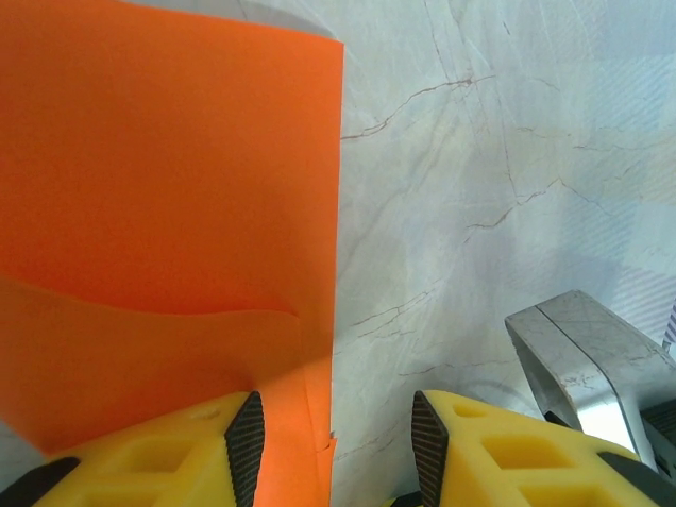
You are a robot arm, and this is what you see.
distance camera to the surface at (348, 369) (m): 0.114
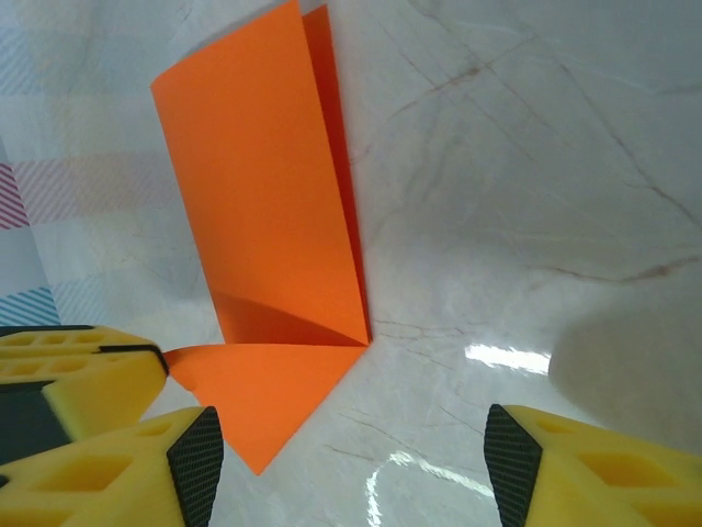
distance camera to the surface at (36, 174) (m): 0.435
